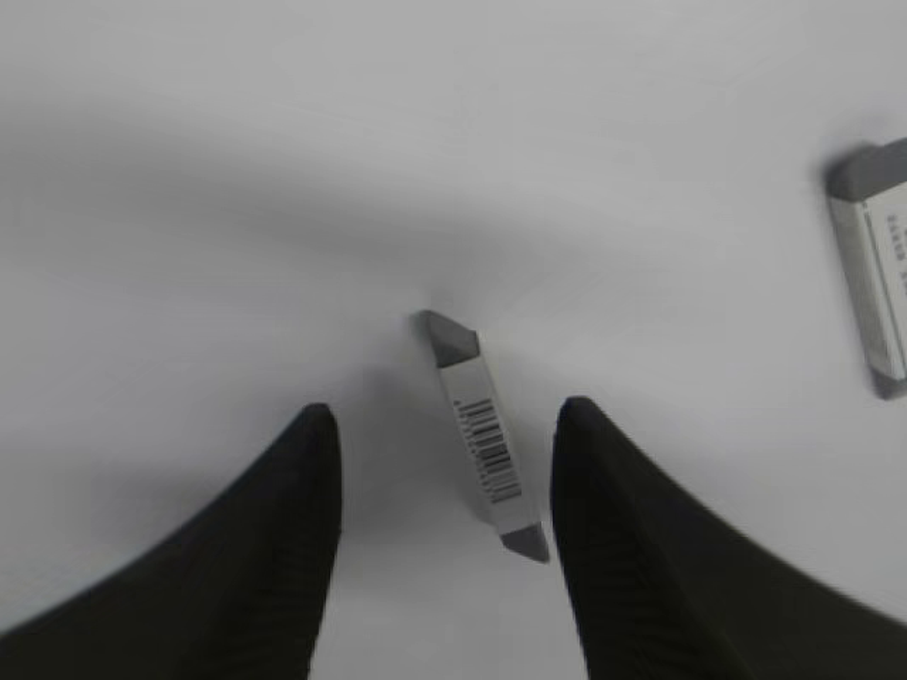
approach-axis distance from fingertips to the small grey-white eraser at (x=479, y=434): 0.026 meters.
